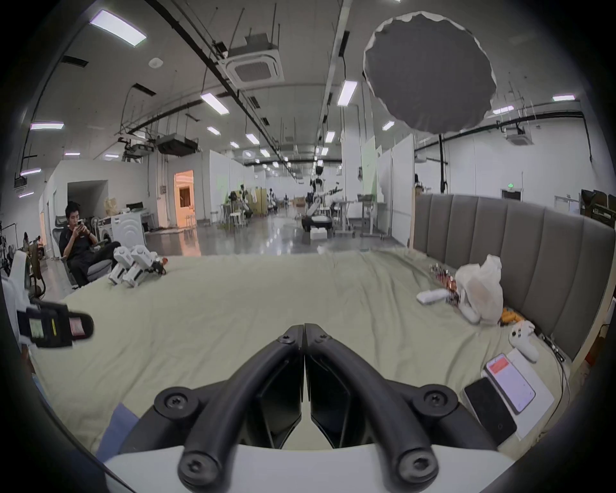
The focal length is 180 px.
Q1. distance from camera to point (246, 227)? Use a full sentence.
A1. Point (246, 227) is at a depth of 5.24 m.

Q2. For point (398, 137) and point (254, 298), which is farther from the camera? Use a full sentence.
A2. Looking at point (398, 137) and point (254, 298), the one further back is point (398, 137).

Q3. How long would a straight line from point (332, 173) to point (373, 151) be? Use a full sentence.
A3. Between point (332, 173) and point (373, 151), the distance is 3.49 m.

Q4. Checking: how far is point (373, 151) from my camera right now? Use a full sentence.
A4. Along the camera's viewing axis, point (373, 151) is 3.35 m out.

